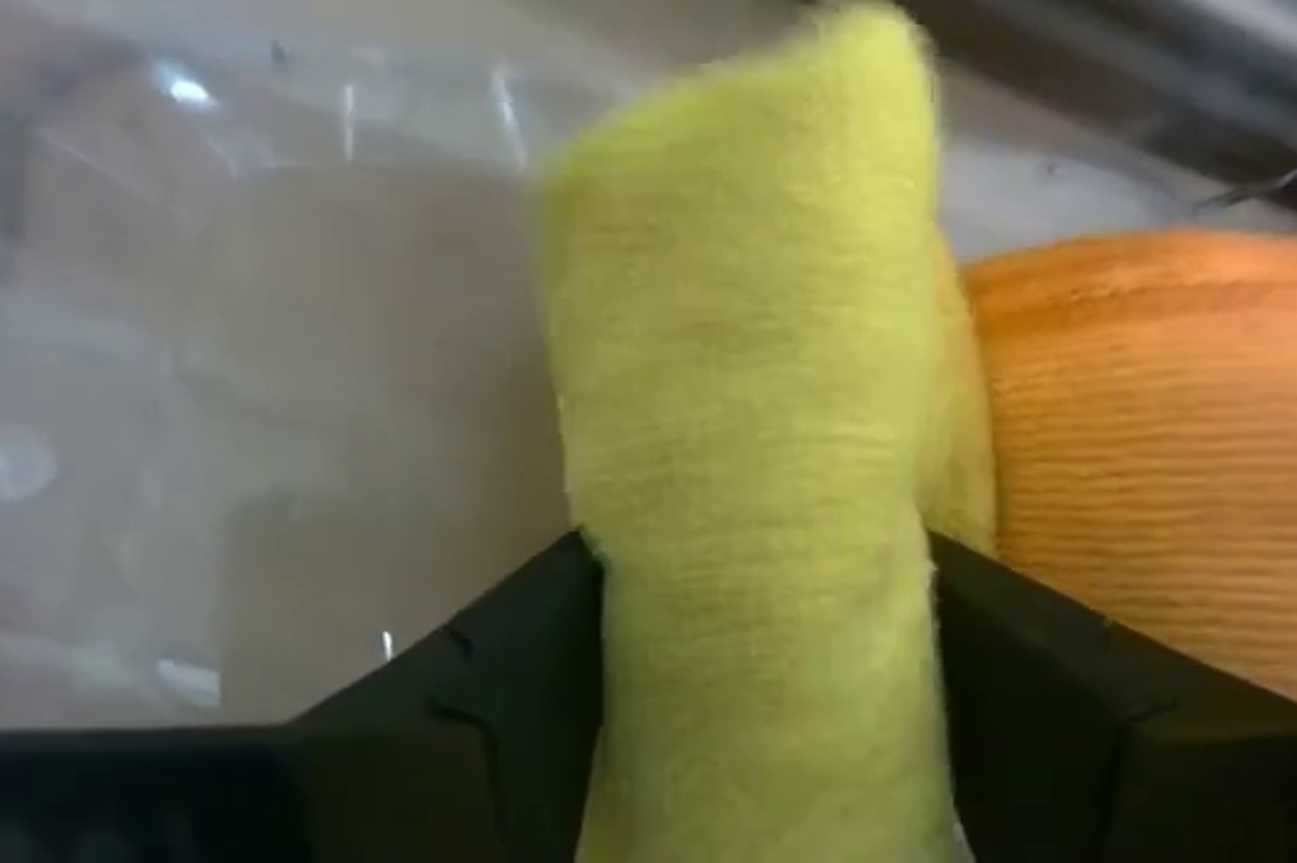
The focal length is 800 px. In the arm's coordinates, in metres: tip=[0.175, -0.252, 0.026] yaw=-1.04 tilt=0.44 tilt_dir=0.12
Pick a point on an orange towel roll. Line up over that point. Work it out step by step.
Orange towel roll: at (1239, 449)
Spot straight below the gripper: (773, 555)
Offset right in the image: about 0.053 m
Offset up in the image: about 0.014 m
Image right, in the arm's axes = (cos(yaw), sin(yaw)) = (cos(-1.04), sin(-1.04)) = (0.506, -0.862)
Image up, in the arm's axes = (-sin(yaw), cos(yaw)) = (0.862, 0.506)
Move = offset right * image right + offset up * image up = 0.053 * (0.506, -0.862) + 0.014 * (0.862, 0.506) = (0.039, -0.039) m
Target = tip + move = (0.175, -0.252) + (0.039, -0.039) = (0.214, -0.291) m
Distance to move = sqrt(0.039^2 + (-0.039)^2) = 0.055 m
Lined up before the move (within 0.02 m)? 0.055 >= 0.02, so no
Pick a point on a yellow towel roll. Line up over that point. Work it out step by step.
Yellow towel roll: at (749, 403)
Spot straight below the gripper: (773, 555)
Offset right in the image: about -0.009 m
Offset up in the image: about 0.019 m
Image right, in the arm's axes = (cos(yaw), sin(yaw)) = (cos(-1.04), sin(-1.04)) = (0.506, -0.862)
Image up, in the arm's axes = (-sin(yaw), cos(yaw)) = (0.862, 0.506)
Move = offset right * image right + offset up * image up = -0.009 * (0.506, -0.862) + 0.019 * (0.862, 0.506) = (0.012, 0.017) m
Target = tip + move = (0.175, -0.252) + (0.012, 0.017) = (0.187, -0.235) m
Distance to move = sqrt(0.012^2 + 0.017^2) = 0.021 m
Lined up before the move (within 0.02 m)? 0.021 >= 0.02, so no
